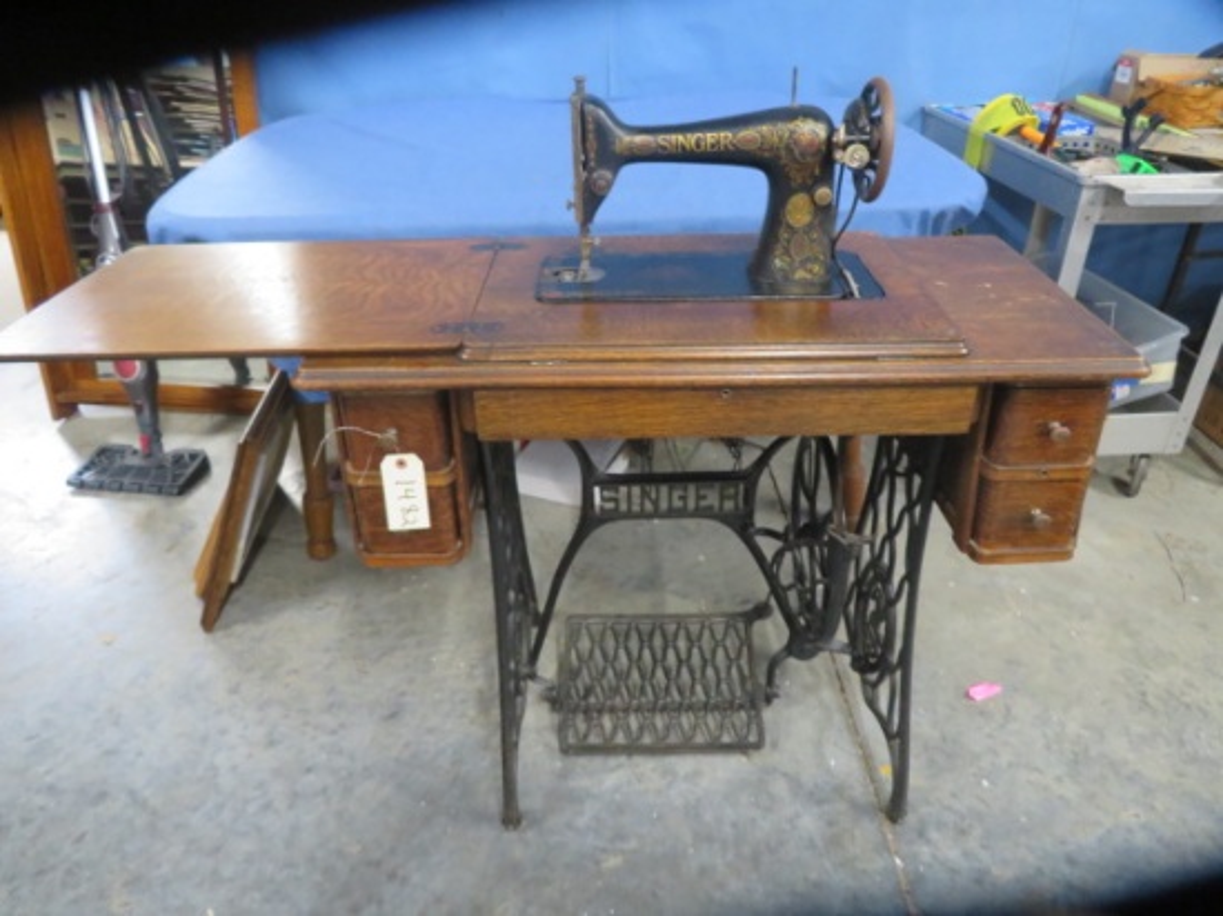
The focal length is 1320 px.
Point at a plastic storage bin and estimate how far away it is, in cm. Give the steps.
Position in the image: (1137, 334)
Edges: (1095, 274), (1168, 390)
Size in the image = √((1168 − 1095)² + (390 − 274)²) = 137 px
Real size ≈ 28.7 cm
Distance = focal length × real size / size in the image = 1320 × 28.7 / 137 = 276.5 cm
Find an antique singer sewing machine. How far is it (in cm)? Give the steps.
Position in the image: (812, 525)
Edges: (712, 745), (766, 112)
Size in the image = √((766 − 712)² + (745 − 112)²) = 635 px
Real size ≈ 103.3 cm
Distance = focal length × real size / size in the image = 1320 × 103.3 / 635 = 214.7 cm
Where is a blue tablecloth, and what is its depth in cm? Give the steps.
Position in the image: (503, 181)
Edges: (150, 214), (977, 181)
Size in the image = √((977 − 150)² + (214 − 181)²) = 828 px
Real size ≈ 154.3 cm
Distance = focal length × real size / size in the image = 1320 × 154.3 / 828 = 246.0 cm
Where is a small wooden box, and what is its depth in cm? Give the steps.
Position in the image: (441, 474)
Edges: (383, 394), (430, 565)
Size in the image = √((430 − 383)² + (565 − 394)²) = 177 px
Real size ≈ 23.4 cm
Distance = focal length × real size / size in the image = 1320 × 23.4 / 177 = 174.5 cm
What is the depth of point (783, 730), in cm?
223.9
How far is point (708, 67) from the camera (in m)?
3.123
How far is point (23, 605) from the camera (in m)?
2.513
